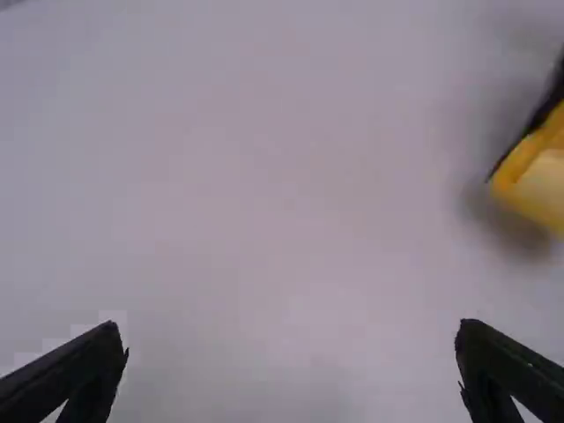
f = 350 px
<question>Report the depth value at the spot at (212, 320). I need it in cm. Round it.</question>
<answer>The depth is 17 cm.</answer>
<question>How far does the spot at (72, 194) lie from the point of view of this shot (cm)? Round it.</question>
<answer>Depth: 20 cm.</answer>
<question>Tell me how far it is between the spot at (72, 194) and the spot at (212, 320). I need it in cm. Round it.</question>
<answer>roughly 11 cm</answer>
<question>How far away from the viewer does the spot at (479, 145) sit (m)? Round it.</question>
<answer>Looks like 0.25 m.</answer>
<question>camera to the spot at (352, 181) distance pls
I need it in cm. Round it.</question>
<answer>The spot at (352, 181) sits about 22 cm away.</answer>
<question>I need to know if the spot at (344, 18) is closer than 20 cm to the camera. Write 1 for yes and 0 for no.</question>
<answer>0</answer>
